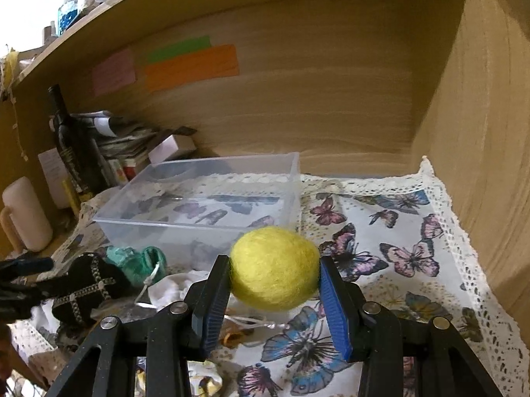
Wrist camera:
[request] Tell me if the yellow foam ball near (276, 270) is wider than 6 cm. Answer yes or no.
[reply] No.
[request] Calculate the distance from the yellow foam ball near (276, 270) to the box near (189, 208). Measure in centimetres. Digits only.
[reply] 31.3
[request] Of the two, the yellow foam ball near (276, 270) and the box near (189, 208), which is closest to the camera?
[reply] yellow foam ball
